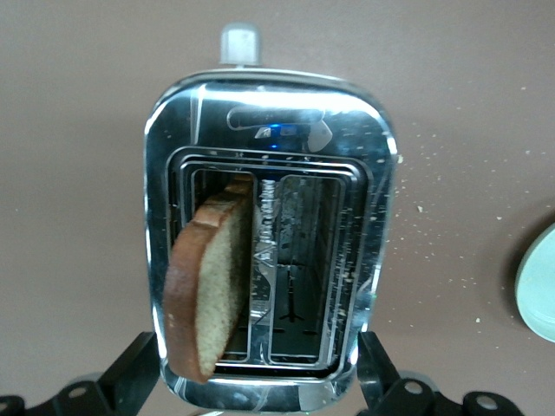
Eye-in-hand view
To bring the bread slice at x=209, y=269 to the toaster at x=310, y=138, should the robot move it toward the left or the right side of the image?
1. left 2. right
2
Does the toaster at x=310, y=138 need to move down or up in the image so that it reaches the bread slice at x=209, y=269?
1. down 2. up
1
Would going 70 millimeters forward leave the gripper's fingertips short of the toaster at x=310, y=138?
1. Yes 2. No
2
